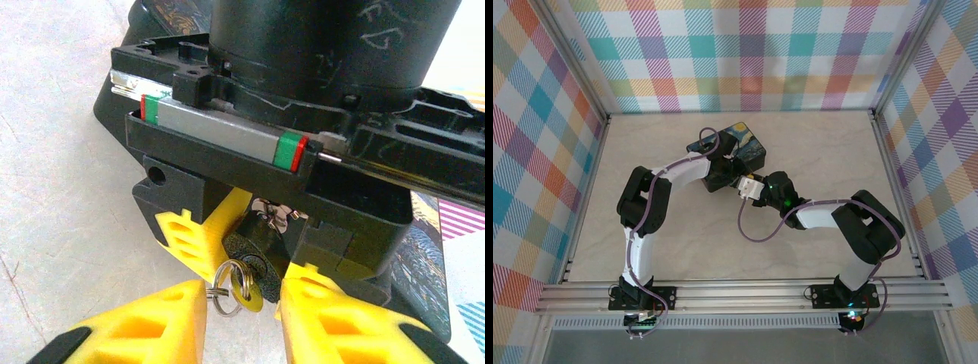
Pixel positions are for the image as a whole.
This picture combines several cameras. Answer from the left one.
Question: Estimate the straight-line distance from the gripper tips to the padlock seen at [256, 244]. Use centimetres.
Answer: 1.8

Question: Estimate the straight-line distance from the gripper tips to the key seen at [250, 291]. Use centimetres.
Answer: 1.6

